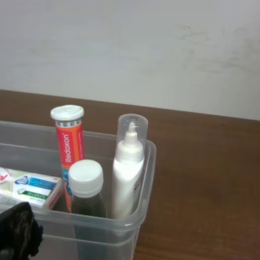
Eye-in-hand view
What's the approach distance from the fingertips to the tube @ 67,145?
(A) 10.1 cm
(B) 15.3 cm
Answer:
(B) 15.3 cm
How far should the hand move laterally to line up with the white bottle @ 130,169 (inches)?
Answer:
0.7 in to the left.
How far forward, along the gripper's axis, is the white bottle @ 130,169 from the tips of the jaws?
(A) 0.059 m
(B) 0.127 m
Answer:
(B) 0.127 m
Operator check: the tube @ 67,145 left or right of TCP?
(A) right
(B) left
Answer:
(B) left
